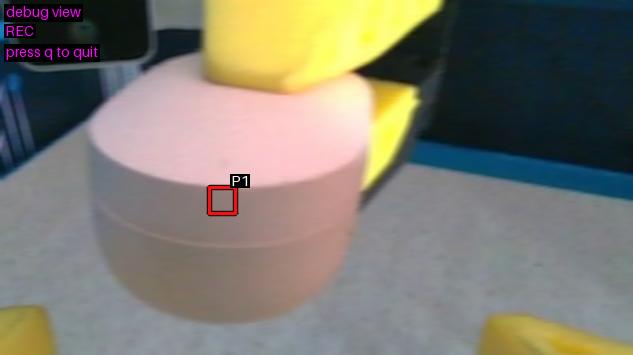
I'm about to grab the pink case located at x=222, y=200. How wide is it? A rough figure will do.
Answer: Around 0.04 metres.
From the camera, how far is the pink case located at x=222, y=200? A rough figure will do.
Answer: Around 0.07 metres.
